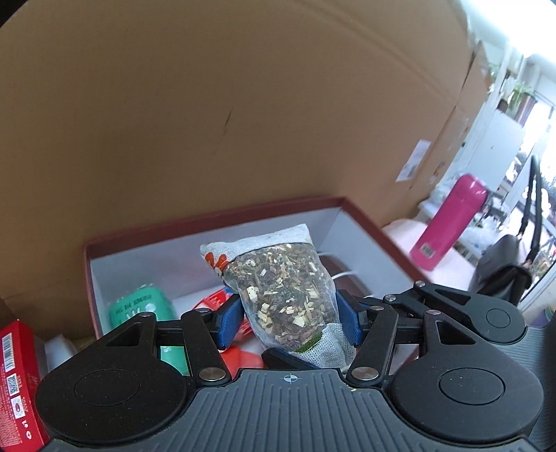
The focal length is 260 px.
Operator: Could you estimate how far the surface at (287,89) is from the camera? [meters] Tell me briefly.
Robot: The surface at (287,89) sits 0.177 meters from the camera.
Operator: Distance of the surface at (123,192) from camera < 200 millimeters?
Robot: Yes
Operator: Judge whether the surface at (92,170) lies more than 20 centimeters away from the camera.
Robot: No
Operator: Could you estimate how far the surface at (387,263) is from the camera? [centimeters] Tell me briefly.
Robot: The range from the camera to the surface at (387,263) is 28.7 centimeters.
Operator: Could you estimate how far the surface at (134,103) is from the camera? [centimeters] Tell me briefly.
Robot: In camera coordinates, the surface at (134,103) has a depth of 11.7 centimeters.
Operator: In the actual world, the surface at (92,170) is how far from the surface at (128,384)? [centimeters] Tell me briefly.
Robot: Between the surface at (92,170) and the surface at (128,384), the distance is 13.5 centimeters.
